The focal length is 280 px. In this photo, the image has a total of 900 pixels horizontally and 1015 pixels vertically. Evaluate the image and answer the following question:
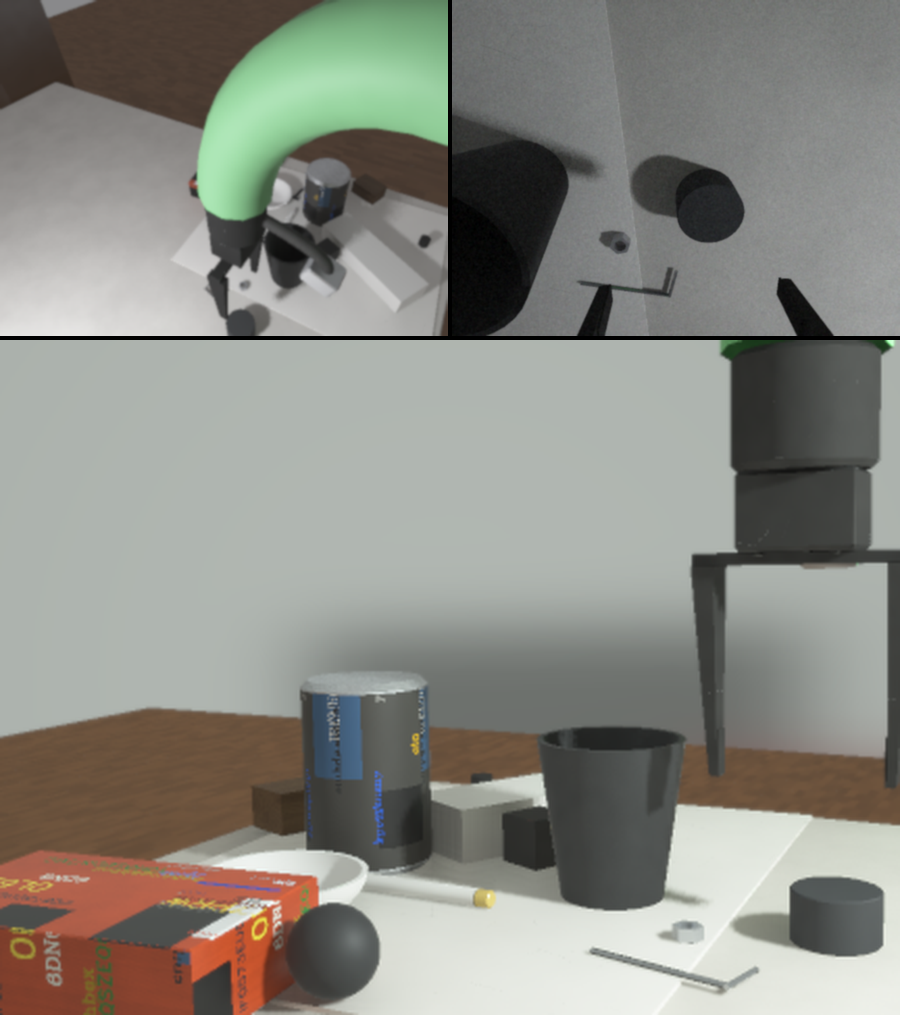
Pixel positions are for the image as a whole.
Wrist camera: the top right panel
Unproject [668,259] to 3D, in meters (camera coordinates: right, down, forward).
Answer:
(-0.006, 0.070, 0.214)

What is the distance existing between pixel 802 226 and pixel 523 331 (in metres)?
0.24

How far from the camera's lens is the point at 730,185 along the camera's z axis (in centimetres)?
17.1

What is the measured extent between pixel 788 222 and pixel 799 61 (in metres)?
0.11

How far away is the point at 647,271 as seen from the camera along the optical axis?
0.712 feet

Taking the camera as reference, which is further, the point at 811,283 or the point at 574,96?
the point at 811,283

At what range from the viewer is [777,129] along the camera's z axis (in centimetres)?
18.0

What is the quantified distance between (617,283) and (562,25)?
7.12 inches

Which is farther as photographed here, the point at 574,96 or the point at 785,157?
the point at 785,157

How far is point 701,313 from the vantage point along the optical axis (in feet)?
0.77

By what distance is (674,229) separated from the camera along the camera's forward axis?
0.670 ft

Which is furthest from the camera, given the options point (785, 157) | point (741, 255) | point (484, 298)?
point (741, 255)

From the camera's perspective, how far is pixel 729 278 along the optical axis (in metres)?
0.22

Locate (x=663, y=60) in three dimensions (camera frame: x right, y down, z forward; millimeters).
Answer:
(-7, -63, 162)

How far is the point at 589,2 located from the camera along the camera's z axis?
0.15 meters

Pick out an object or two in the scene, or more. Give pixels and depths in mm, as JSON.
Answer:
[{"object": "cylinder", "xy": [708, 206], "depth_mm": 169}, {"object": "nut", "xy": [620, 247], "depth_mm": 201}, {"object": "hex key", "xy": [637, 290], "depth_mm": 218}, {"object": "cup", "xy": [523, 214], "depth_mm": 113}]

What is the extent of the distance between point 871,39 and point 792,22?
1.94 inches

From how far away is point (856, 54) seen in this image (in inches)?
6.51
